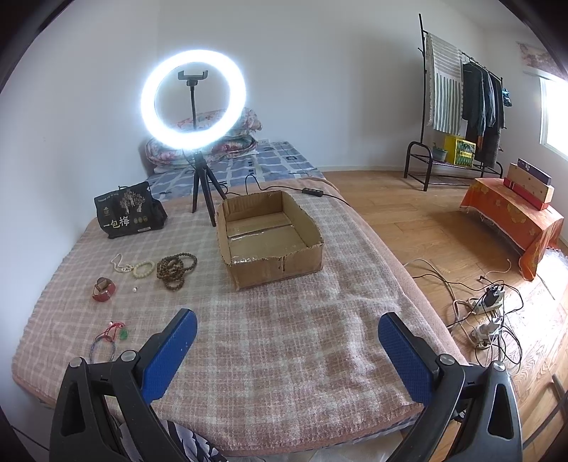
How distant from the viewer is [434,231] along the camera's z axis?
3.493 feet

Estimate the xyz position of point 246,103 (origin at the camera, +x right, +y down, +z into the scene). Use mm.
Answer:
(-310, -1145, 1463)

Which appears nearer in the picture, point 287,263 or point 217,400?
point 217,400

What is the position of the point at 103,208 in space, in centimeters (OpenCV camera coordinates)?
(-57.0, -12.1, 50.0)

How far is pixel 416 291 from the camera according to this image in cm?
34.5

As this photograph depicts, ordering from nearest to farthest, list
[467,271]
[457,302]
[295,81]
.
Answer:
[457,302] → [467,271] → [295,81]

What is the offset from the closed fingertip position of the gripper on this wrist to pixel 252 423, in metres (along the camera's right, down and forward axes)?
(-0.039, 0.164, 0.057)

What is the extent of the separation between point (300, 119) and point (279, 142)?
0.280 m

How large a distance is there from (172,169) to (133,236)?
0.839 meters

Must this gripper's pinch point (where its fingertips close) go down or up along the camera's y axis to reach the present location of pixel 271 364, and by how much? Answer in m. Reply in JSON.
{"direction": "down", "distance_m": 0.117}

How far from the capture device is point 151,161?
112.0cm

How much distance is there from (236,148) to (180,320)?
1341 millimetres

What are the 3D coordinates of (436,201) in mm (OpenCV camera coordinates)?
(1175, -352, 1377)

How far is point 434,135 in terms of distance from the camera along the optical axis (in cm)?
153.2

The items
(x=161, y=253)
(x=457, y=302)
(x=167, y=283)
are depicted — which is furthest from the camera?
(x=457, y=302)

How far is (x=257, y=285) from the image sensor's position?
0.375m

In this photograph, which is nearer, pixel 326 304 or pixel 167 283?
pixel 326 304

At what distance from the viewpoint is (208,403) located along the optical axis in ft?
0.678

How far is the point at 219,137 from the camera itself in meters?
0.486

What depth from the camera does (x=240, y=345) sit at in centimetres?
28.0

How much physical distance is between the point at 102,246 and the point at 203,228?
36.5cm

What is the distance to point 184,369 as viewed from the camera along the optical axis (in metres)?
0.247

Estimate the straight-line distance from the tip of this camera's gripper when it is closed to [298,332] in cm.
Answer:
18.4

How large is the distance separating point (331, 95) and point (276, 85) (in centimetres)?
47.1

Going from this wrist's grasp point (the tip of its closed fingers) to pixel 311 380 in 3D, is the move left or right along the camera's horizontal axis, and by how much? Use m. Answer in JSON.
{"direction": "right", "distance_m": 0.030}

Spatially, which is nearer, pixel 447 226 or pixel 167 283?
pixel 167 283

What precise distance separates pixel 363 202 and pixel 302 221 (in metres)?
1.073
